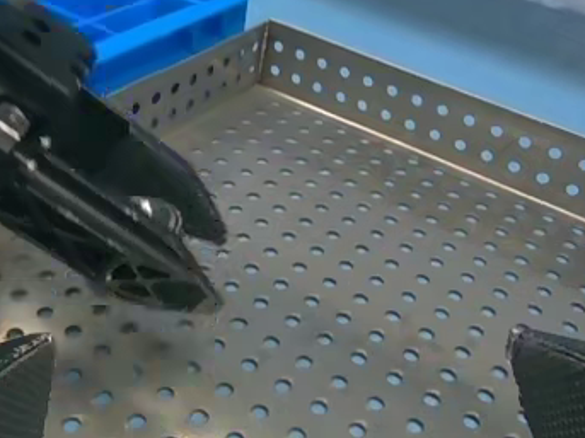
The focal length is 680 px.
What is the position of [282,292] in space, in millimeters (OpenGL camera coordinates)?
(-5, -31, -287)

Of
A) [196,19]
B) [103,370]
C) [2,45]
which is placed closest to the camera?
[2,45]

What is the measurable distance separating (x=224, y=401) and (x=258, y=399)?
0.042ft

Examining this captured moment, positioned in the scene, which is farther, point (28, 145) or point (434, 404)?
point (434, 404)

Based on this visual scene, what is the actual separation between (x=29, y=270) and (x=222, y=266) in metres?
0.082

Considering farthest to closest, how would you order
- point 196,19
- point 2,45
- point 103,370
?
1. point 196,19
2. point 103,370
3. point 2,45

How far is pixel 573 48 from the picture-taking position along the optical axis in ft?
1.922

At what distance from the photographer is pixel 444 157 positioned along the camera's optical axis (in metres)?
0.398

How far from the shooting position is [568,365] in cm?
9.1

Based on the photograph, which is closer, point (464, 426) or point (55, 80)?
point (55, 80)

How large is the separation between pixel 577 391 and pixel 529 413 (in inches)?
0.55

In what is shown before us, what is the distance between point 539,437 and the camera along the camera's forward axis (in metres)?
0.097

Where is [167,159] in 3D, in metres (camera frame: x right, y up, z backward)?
(-0.048, 0.023, -0.255)

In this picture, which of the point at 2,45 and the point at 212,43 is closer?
the point at 2,45

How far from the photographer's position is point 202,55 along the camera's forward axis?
0.371m

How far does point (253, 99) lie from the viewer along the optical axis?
0.423 meters

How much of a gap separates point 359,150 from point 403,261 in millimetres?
95

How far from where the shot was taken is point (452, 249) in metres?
0.337

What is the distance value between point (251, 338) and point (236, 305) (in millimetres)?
18

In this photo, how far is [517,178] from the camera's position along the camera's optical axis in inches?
15.08

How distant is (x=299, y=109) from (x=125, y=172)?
186 mm

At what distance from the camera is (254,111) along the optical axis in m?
0.412

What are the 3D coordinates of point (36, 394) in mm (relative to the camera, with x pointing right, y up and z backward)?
(-36, -25, -89)
